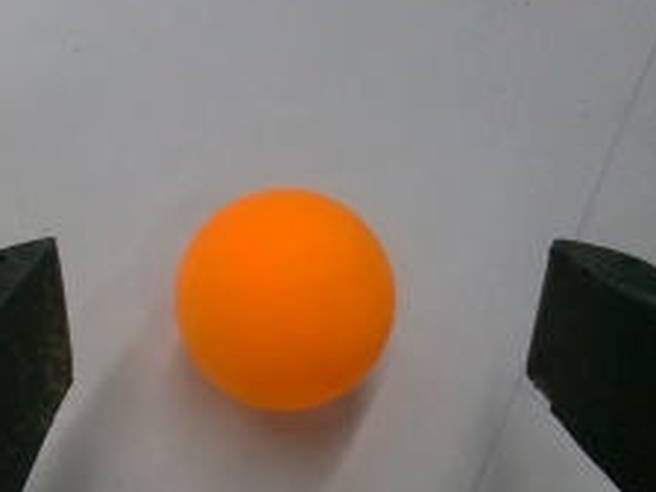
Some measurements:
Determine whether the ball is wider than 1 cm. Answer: yes
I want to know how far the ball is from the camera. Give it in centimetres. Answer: around 9.8 cm
